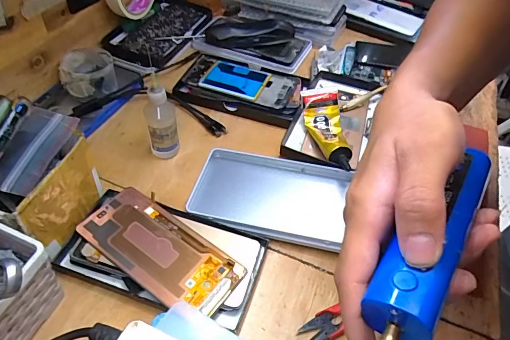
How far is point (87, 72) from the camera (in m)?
0.50
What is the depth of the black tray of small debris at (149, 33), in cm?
61.2
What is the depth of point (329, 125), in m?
0.45
